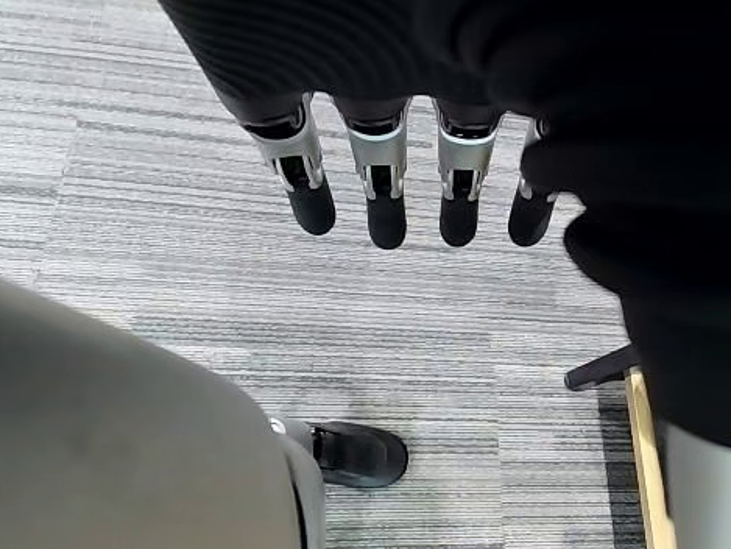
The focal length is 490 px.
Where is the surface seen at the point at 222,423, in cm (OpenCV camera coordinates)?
(-4.6, 4.8, 15.6)

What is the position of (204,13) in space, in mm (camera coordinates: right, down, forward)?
(-24, -39, 83)

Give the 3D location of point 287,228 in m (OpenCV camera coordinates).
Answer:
(-0.101, -0.058, 0.671)

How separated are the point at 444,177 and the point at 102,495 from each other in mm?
138

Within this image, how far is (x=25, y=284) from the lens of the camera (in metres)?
0.607

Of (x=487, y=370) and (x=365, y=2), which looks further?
(x=487, y=370)

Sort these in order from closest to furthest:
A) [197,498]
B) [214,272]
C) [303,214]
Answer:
[197,498] → [303,214] → [214,272]

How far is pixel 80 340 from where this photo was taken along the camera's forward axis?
114 mm

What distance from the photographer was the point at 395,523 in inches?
20.95

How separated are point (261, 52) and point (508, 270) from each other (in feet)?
2.057

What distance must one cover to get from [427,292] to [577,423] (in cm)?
26.1

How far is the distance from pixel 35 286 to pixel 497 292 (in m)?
0.564

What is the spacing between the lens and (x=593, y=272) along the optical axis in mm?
64

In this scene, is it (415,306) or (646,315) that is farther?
(415,306)

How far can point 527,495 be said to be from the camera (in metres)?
0.555

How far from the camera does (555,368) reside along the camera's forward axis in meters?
0.622

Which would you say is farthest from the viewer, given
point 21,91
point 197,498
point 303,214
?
point 21,91

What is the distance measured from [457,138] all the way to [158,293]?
1.783ft

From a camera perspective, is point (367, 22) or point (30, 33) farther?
point (30, 33)

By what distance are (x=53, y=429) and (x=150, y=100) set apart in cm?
71.6

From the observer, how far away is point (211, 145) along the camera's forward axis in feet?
2.331

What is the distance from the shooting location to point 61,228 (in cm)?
64.3

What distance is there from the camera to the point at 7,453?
3.47 inches
